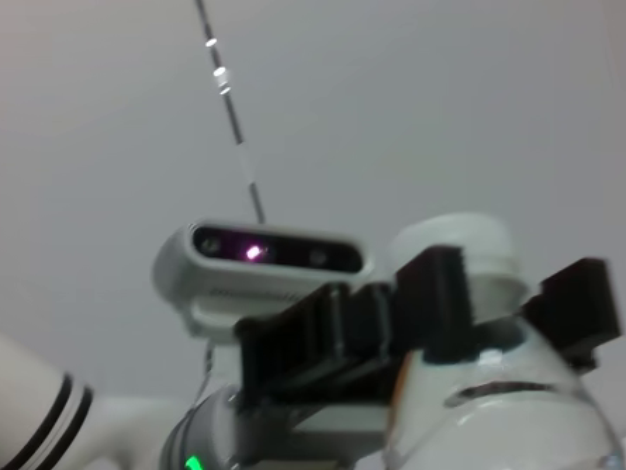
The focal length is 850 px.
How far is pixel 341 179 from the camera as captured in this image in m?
0.78

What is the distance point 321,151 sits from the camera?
78.2cm

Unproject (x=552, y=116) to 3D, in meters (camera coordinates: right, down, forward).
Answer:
(0.224, -0.111, 0.797)

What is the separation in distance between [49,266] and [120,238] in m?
0.07

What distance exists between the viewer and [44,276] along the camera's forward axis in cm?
76.2

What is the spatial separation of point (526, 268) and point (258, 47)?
12.66 inches

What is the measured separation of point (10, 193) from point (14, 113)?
0.07 metres

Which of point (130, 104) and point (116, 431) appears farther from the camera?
point (130, 104)

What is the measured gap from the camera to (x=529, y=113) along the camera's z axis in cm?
79.6

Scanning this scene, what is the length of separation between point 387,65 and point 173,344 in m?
0.32

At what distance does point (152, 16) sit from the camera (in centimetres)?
77.1

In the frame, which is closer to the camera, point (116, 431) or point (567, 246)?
point (116, 431)

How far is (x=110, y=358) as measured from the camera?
0.77 m

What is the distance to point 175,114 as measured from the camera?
772 mm

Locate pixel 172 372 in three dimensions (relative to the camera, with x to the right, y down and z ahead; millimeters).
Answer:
(-127, 124, 772)

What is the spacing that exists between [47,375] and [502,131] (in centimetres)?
52.1

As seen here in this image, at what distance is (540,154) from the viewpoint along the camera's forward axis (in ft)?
2.61

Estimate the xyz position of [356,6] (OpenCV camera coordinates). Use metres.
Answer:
(0.040, -0.209, 0.785)

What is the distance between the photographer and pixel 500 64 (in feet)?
2.60

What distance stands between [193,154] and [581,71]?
369 mm

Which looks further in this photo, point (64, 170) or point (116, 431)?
point (64, 170)
